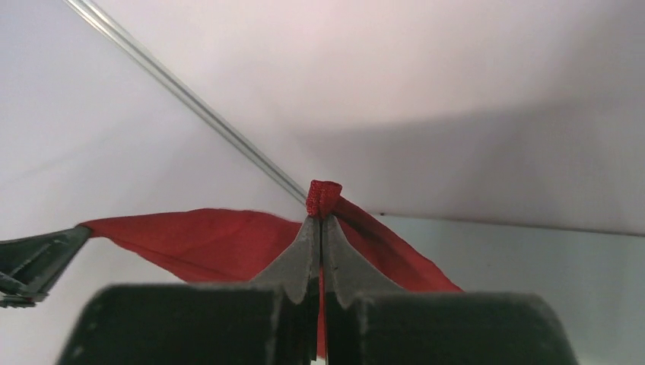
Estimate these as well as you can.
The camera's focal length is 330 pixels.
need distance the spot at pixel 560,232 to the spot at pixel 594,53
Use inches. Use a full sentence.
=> From the spot at pixel 560,232 to the spot at pixel 594,53 it is 14.4 inches.
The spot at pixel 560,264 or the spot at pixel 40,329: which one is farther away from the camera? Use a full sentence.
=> From the camera's viewpoint, the farther of the spot at pixel 560,264 and the spot at pixel 40,329 is the spot at pixel 40,329.
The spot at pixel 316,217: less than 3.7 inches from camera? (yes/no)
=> No.
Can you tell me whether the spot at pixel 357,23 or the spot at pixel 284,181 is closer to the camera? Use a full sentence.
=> From the camera's viewpoint, the closer of the spot at pixel 357,23 and the spot at pixel 284,181 is the spot at pixel 357,23.
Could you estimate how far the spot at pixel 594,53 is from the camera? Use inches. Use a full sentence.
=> In this image, the depth of the spot at pixel 594,53 is roughly 12.6 inches.
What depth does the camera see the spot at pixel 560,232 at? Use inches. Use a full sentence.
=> The estimated depth of the spot at pixel 560,232 from the camera is 22.6 inches.
